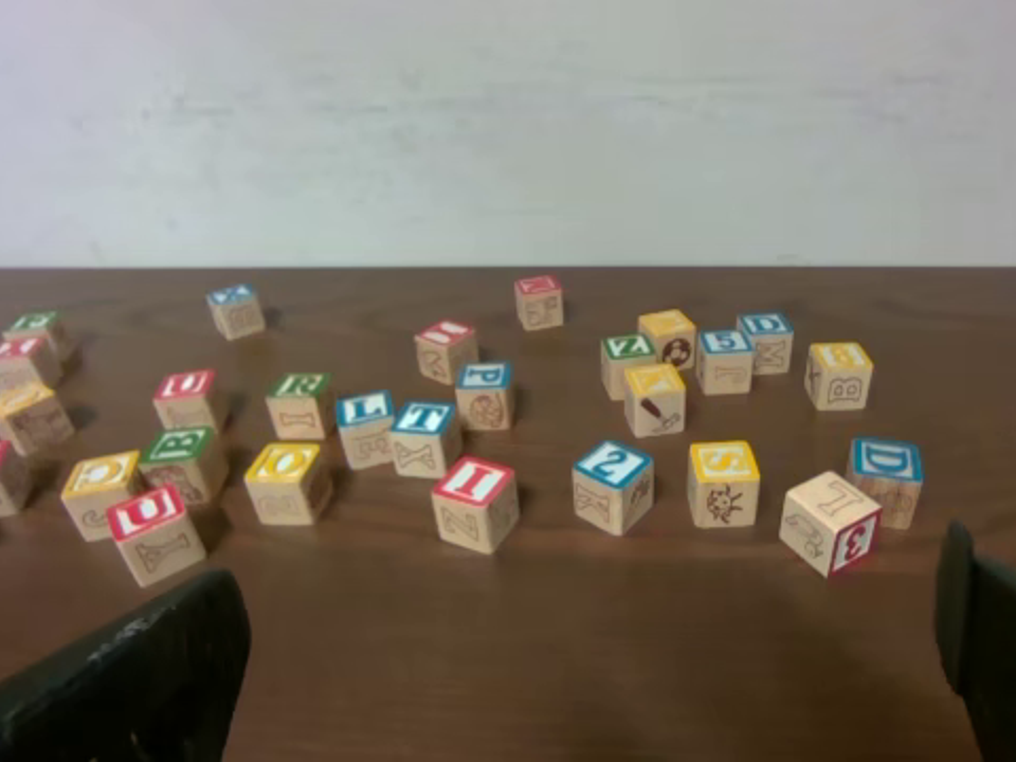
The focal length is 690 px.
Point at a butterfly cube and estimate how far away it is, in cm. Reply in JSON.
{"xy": [475, 500], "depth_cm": 31.6}
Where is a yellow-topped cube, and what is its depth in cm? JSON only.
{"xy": [724, 468], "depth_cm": 32.7}
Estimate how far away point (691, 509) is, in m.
0.343
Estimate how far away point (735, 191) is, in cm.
57.5
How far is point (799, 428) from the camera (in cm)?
40.1
